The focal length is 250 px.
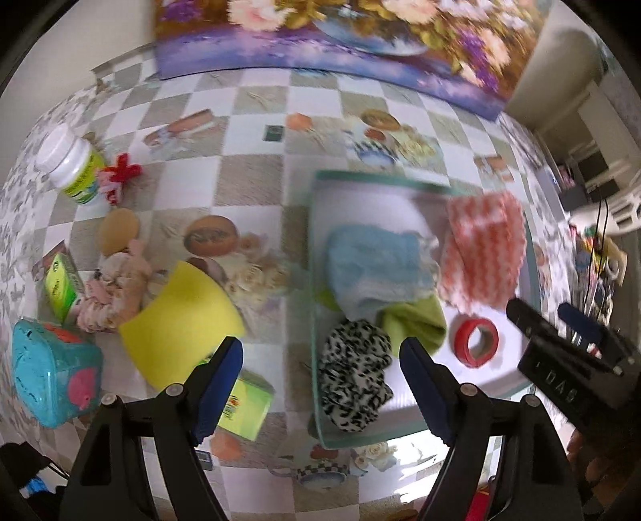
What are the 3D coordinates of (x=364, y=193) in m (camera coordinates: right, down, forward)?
(0.044, -0.079, 0.226)

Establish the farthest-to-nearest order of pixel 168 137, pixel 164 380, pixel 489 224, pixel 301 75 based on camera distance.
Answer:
pixel 301 75 → pixel 168 137 → pixel 489 224 → pixel 164 380

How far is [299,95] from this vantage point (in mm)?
245

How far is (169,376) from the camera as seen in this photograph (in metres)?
0.15

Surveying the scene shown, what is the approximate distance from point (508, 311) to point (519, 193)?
11.24 inches

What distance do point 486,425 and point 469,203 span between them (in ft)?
0.62

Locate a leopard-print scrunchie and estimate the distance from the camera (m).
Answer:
[356,371], 0.165 m

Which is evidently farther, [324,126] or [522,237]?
[324,126]

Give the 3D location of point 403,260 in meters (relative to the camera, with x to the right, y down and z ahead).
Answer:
(0.065, -0.012, 0.183)

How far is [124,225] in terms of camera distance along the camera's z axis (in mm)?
175

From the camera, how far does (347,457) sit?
182 millimetres

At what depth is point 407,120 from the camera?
263 mm

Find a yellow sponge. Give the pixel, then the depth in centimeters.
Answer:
(182, 317), 15.8 centimeters

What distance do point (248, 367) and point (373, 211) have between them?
0.18 m

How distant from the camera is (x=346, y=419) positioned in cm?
16.4

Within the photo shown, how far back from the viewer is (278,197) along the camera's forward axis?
8.53 inches

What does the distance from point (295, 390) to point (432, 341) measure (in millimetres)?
120

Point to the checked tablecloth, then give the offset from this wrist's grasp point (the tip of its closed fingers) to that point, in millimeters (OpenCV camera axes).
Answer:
[257, 188], offset (-58, -116, 85)

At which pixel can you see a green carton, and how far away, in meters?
(244,403), 0.159 meters

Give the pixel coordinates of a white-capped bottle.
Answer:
[72, 164]

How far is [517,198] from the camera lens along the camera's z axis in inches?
11.03

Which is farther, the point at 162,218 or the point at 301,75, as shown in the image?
the point at 301,75

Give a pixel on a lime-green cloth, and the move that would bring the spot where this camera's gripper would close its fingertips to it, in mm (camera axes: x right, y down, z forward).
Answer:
(416, 321), offset (78, 2, 53)
